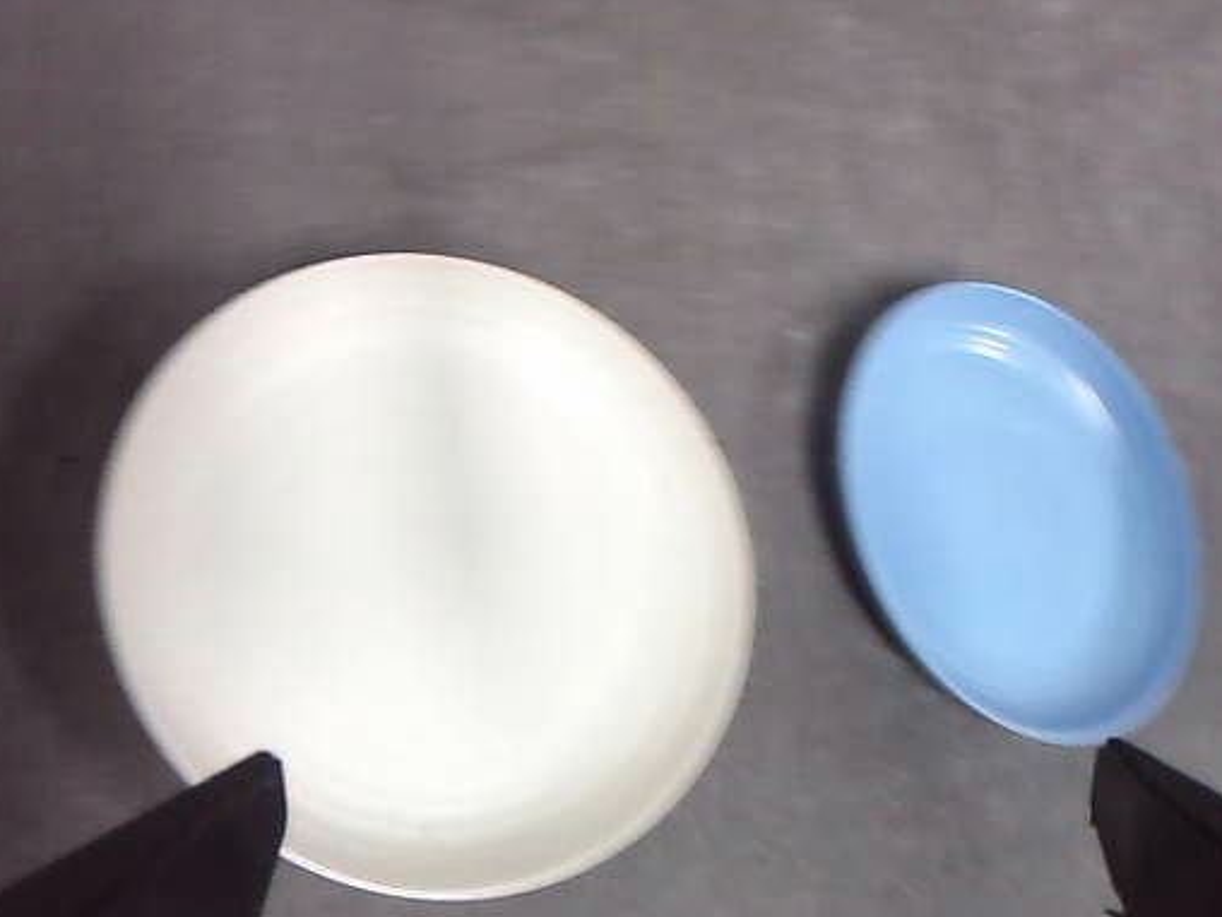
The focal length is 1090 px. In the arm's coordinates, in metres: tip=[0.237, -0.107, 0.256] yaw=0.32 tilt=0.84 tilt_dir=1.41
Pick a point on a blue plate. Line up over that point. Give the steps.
Blue plate: pixel (1018, 511)
Going straight down, the gripper lands at: (335, 871)
Gap right in the picture ≈ 0.280 m
Gap up in the picture ≈ 0.158 m
Picture right, in the arm's axes = (cos(yaw), sin(yaw)) = (cos(0.32), sin(0.32)) = (0.949, 0.315)
Picture up, in the arm's axes = (-sin(yaw), cos(yaw)) = (-0.315, 0.949)
Move = gap right × picture right + gap up × picture up = 0.280 × (0.949, 0.315) + 0.158 × (-0.315, 0.949) = (0.216, 0.238) m
Target = tip + move = (0.237, -0.107) + (0.216, 0.238) = (0.453, 0.131) m
Distance to move = √(0.216² + 0.238²) = 0.321 m
Lined up before moving (within 0.02 m)? 0.321 ≥ 0.02, so no
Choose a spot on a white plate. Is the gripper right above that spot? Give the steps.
White plate: pixel (424, 571)
Going straight down, the gripper lands at: (335, 871)
Gap right in the picture ≈ 0.019 m
Gap up in the picture ≈ 0.094 m
Picture right, in the arm's axes = (cos(yaw), sin(yaw)) = (cos(0.32), sin(0.32)) = (0.949, 0.315)
Picture up, in the arm's axes = (-sin(yaw), cos(yaw)) = (-0.315, 0.949)
Move = gap right × picture right + gap up × picture up = 0.019 × (0.949, 0.315) + 0.094 × (-0.315, 0.949) = (-0.012, 0.095) m
Target = tip + move = (0.237, -0.107) + (-0.012, 0.095) = (0.225, -0.012) m
Distance to move = √((-0.012)² + 0.095²) = 0.096 m
Lined up (within 0.02 m)? 0.096 ≥ 0.02, so no
